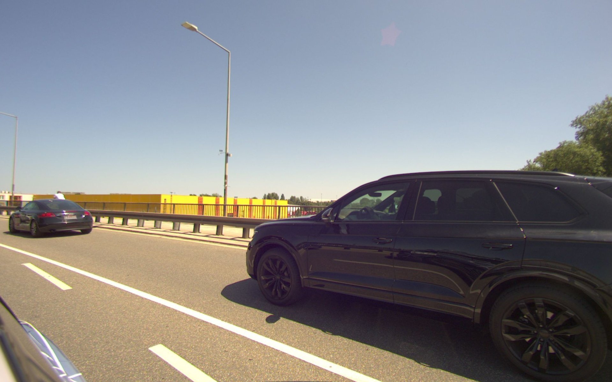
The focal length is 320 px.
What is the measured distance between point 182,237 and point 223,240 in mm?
1775

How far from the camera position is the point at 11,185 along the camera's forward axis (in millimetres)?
28553

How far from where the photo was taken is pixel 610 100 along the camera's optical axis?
63.7 meters

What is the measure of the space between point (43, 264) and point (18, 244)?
4575 mm

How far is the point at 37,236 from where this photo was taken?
1098cm

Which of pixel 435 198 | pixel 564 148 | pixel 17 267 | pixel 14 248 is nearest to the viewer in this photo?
pixel 435 198

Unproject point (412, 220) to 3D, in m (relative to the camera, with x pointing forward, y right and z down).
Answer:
(3.18, 1.11, 0.30)

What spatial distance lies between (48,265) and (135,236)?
515cm

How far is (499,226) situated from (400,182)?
113cm

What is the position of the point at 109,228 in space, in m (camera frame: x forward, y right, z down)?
(14.00, -8.46, 1.66)

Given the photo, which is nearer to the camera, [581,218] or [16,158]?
[581,218]

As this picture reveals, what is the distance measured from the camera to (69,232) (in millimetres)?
10894

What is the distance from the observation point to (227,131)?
15586 mm

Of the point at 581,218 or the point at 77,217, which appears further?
the point at 77,217

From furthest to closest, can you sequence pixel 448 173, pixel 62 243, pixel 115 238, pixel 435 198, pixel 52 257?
pixel 115 238, pixel 62 243, pixel 52 257, pixel 435 198, pixel 448 173

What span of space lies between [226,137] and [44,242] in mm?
8122

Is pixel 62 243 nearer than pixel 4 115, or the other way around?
pixel 62 243

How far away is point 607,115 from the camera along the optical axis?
72028 mm

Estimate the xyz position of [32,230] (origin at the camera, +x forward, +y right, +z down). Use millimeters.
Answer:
(11197, -9467, 1381)

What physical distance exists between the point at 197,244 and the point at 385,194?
7.52 m

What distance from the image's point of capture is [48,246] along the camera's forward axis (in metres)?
9.37

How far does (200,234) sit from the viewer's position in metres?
11.7

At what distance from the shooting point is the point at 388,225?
332 cm
